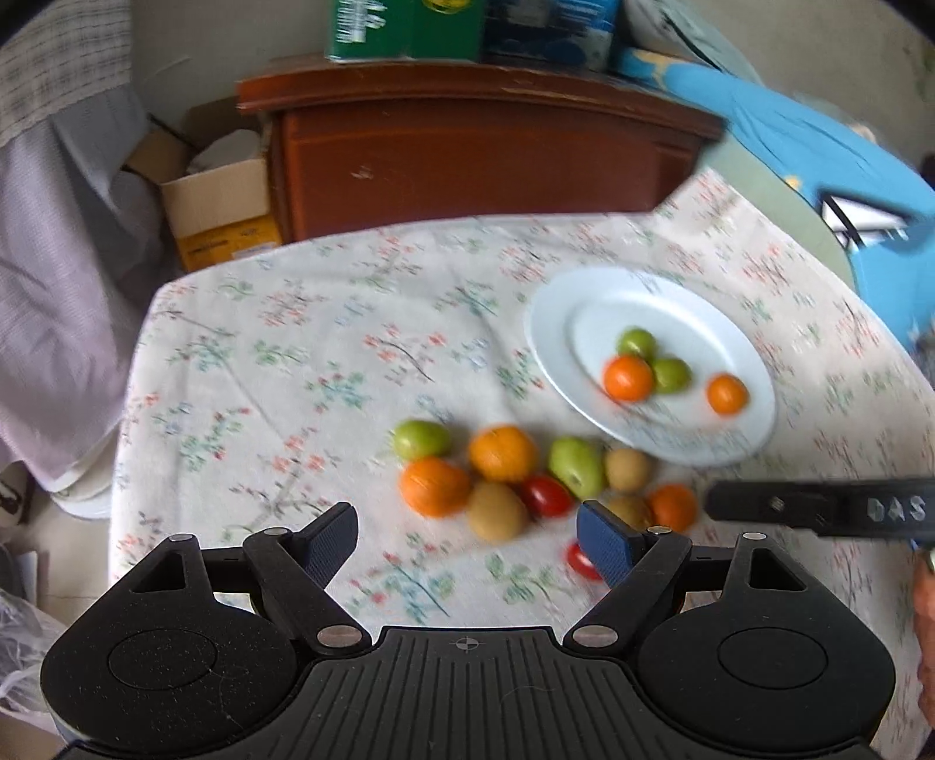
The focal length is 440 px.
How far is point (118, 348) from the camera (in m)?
0.369
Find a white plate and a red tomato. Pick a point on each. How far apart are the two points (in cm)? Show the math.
White plate: at (579, 315), depth ≈ 32.2 cm
Red tomato: at (543, 494), depth ≈ 21.2 cm
Gap across the image ≈ 12.2 cm
Depth gap = 32.2 − 21.2 = 11.0 cm
Straight-line distance = √(gap across the image² + depth gap²) = √(12.2² + 11.0²) = 16.4 cm
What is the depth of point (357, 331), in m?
0.297
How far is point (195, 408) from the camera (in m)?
0.237
